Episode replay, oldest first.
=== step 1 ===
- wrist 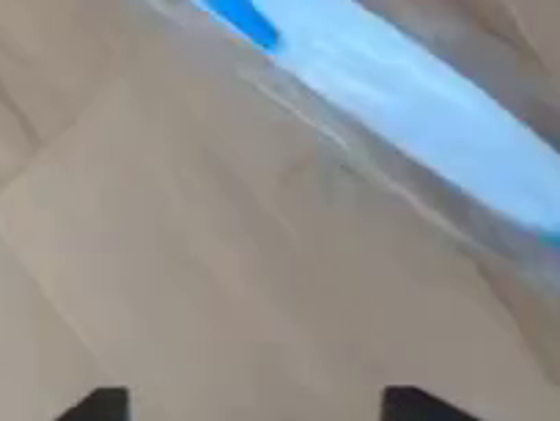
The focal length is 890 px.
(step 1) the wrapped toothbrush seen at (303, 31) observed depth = 13.3 centimeters
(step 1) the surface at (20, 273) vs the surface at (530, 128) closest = The surface at (530, 128)
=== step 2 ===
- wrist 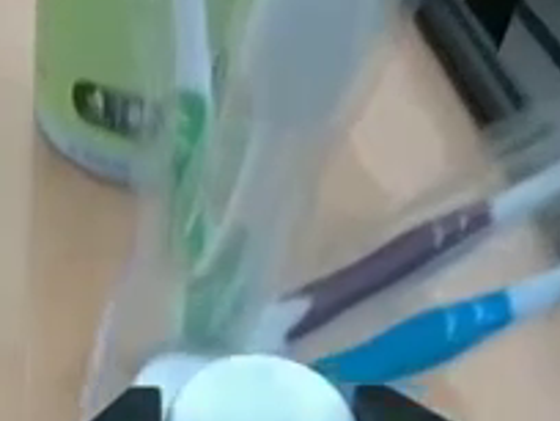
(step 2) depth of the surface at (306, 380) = 10.4 centimeters
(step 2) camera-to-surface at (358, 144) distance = 40.9 centimeters
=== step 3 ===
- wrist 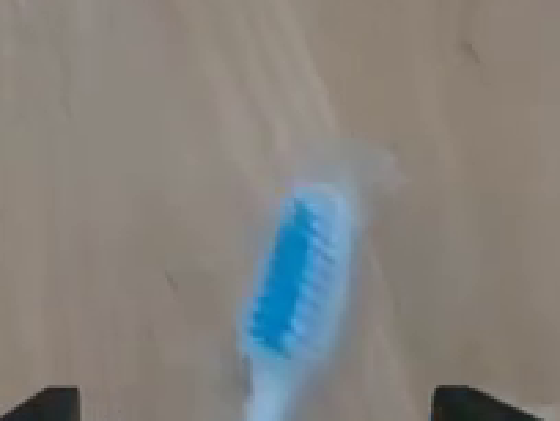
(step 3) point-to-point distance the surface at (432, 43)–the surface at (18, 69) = 7.8 centimeters
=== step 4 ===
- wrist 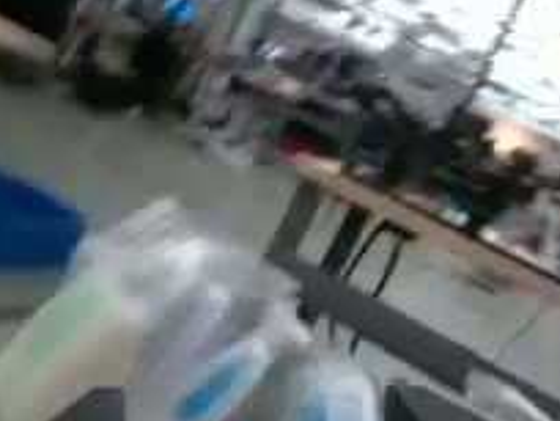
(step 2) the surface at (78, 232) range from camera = 32.5 centimeters
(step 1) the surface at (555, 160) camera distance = 12.7 centimeters
